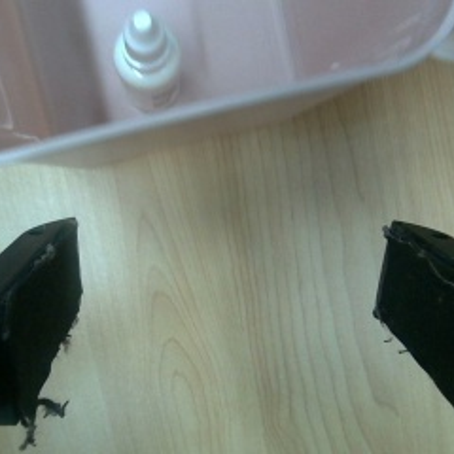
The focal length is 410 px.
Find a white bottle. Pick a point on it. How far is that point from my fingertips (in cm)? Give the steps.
Where the fingertips would meet: pixel (221, 250), depth ≈ 11.2 cm
White bottle: pixel (146, 50), depth ≈ 15.8 cm
Forward = object depth - fingertip depth = 15.8 - 11.2 = 4.6 cm
Right of the fingertips ≈ -2.5 cm
Down from the fingertips ≈ -7.5 cm
Straight-line distance = √(forward² + right² + down²) = √(4.6² + (-2.5)² + (-7.5)²) = 9.1 cm
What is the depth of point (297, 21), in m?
0.229
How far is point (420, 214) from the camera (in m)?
0.246
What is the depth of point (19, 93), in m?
0.222
